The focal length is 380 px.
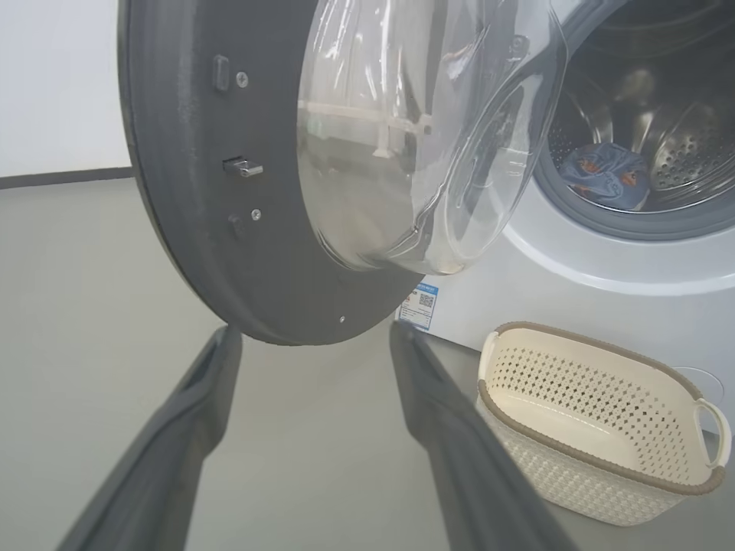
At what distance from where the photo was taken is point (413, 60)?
235 millimetres

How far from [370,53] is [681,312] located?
22.52 inches

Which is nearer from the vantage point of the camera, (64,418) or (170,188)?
(170,188)

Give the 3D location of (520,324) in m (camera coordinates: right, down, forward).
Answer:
(0.239, 0.078, 0.629)

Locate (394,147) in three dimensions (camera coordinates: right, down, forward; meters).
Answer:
(0.017, -0.085, 0.251)

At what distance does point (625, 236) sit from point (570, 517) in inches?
14.80

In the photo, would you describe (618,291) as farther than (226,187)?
Yes

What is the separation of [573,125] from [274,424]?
0.777 meters

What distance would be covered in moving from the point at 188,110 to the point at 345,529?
0.489 metres

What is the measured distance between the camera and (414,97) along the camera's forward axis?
24.4 cm

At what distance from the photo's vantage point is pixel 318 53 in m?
0.209

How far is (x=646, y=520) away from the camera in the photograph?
1.538 feet

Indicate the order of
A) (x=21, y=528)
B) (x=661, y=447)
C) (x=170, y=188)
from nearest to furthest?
(x=170, y=188) < (x=21, y=528) < (x=661, y=447)

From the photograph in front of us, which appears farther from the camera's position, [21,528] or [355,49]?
[21,528]

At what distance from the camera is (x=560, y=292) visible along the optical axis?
2.008 ft

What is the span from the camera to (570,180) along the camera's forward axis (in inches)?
24.66

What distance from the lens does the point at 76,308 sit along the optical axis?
717 mm

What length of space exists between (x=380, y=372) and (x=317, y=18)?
22.62 inches

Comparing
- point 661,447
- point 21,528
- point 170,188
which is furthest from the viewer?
point 661,447

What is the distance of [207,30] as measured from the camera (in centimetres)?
15.9

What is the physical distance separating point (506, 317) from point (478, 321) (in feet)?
0.161

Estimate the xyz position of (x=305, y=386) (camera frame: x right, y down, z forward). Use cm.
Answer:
(-10.7, 18.8, 63.6)

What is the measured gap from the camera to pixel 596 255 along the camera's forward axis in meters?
0.580
